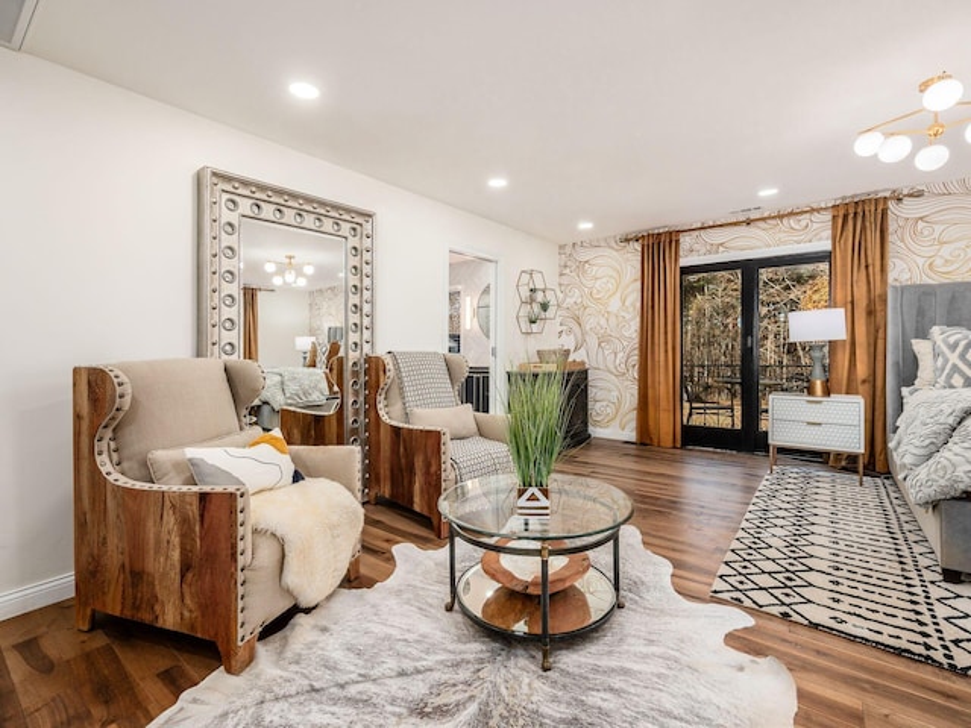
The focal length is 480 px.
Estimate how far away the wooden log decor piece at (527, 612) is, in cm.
176.1
